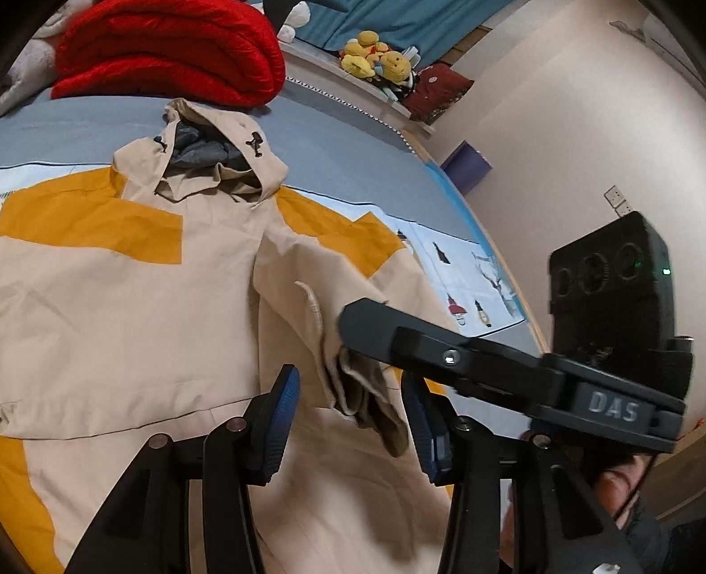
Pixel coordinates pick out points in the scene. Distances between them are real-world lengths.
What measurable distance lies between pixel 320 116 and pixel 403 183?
355 mm

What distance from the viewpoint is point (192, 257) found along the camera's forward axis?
0.258 meters

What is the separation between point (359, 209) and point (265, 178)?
0.842ft

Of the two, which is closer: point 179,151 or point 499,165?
point 179,151

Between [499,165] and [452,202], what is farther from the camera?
[499,165]

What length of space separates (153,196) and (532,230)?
1370mm

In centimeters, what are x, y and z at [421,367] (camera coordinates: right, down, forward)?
(2.2, 2.5, 8.3)

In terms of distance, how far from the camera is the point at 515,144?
3.644 feet

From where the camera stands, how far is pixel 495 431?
0.423 metres

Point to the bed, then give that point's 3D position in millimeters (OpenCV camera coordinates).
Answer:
(345,143), at (-23, -425, 736)

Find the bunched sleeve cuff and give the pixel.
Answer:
(367, 399)

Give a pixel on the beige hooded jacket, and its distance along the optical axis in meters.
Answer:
(130, 300), 0.192 meters

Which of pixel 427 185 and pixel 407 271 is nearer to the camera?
pixel 407 271

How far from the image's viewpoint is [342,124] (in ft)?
2.770

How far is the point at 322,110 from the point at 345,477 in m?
1.010

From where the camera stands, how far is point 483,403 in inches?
17.49

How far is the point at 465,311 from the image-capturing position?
1.937ft

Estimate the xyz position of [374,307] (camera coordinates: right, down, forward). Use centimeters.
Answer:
(0.7, 0.7, 9.3)

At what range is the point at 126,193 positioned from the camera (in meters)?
0.220

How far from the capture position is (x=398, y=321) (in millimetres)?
91
